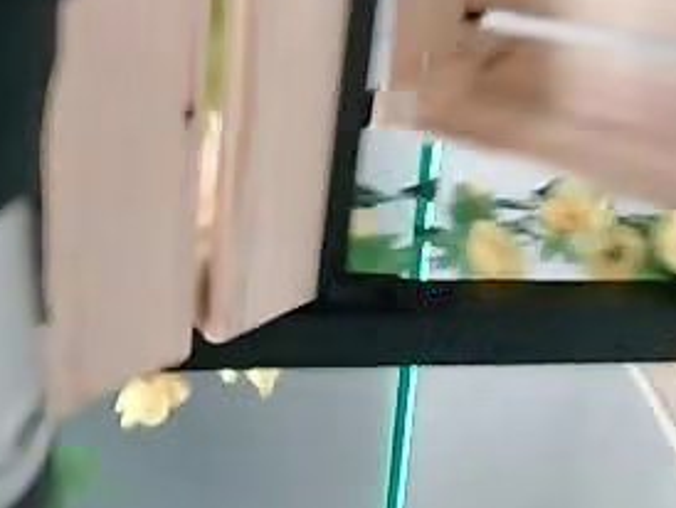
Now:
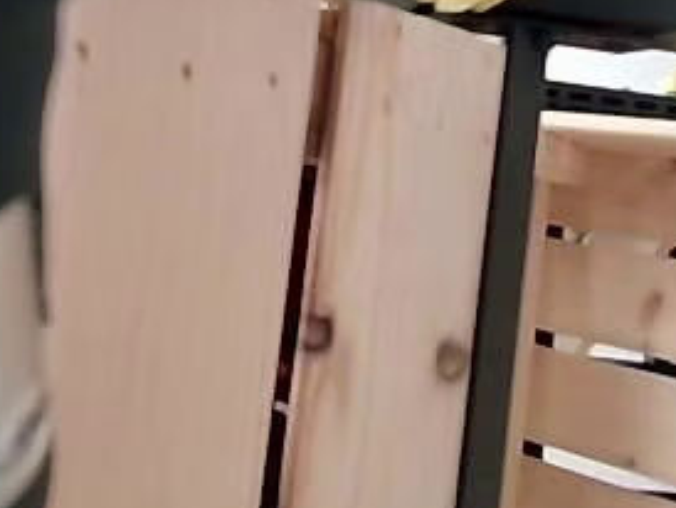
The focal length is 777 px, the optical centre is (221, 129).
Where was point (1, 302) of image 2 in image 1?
on the gripper
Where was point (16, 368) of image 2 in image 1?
on the gripper
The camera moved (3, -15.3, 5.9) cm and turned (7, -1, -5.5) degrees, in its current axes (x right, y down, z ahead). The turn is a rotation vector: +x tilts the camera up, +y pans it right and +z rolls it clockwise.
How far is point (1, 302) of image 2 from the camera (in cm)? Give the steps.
In image 1: it moves with the camera, so can't triangulate
Depth: about 7.1 cm
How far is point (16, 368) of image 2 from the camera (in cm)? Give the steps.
In image 1: it moves with the camera, so can't triangulate
Depth: about 7.6 cm
